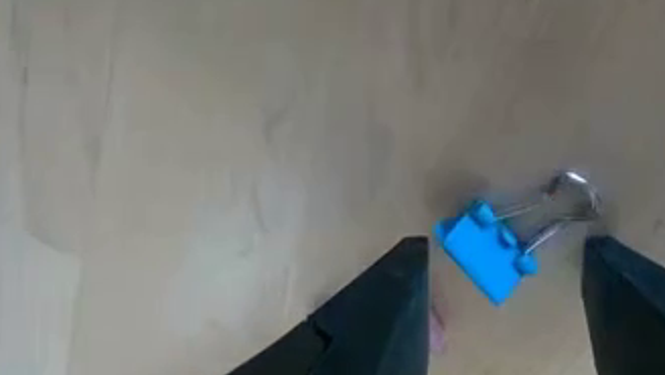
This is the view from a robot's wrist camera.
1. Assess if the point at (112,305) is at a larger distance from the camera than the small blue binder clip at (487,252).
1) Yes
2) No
1) Yes
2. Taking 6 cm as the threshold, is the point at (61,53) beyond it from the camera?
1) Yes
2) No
1) Yes
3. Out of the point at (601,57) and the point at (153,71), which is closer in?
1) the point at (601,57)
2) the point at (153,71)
1) the point at (601,57)
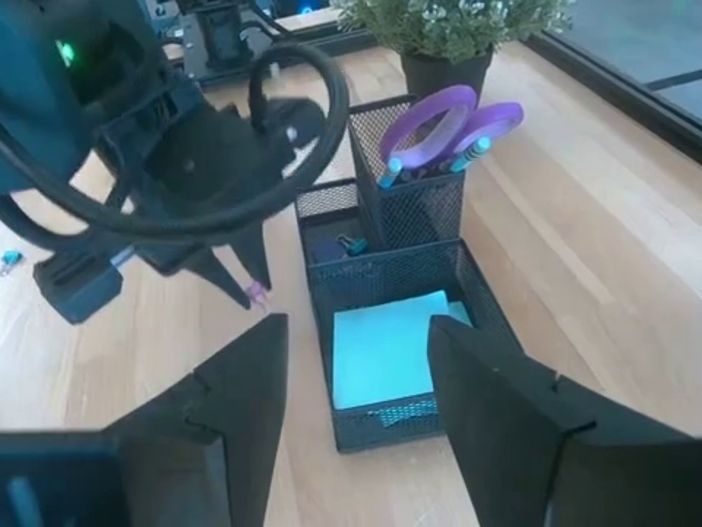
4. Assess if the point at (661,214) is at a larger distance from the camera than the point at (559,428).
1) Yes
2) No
1) Yes
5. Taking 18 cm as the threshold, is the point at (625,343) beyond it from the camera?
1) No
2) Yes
2) Yes
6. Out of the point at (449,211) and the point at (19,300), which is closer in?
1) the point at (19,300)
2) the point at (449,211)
2) the point at (449,211)
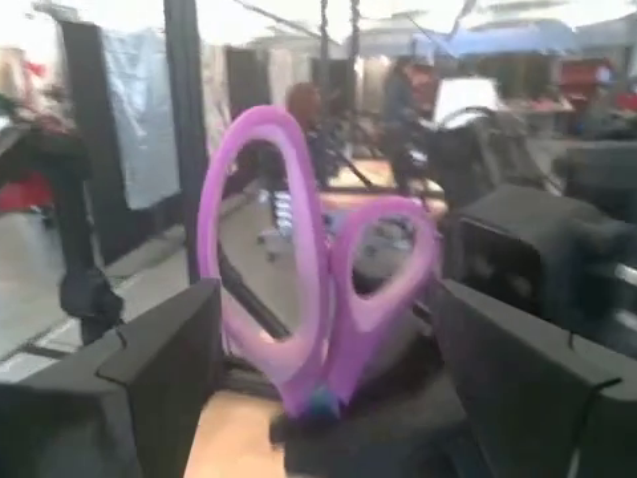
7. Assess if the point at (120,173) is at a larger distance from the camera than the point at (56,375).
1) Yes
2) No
1) Yes
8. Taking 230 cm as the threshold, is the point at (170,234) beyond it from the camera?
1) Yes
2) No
1) Yes
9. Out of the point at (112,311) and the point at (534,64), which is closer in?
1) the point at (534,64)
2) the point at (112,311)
2) the point at (112,311)
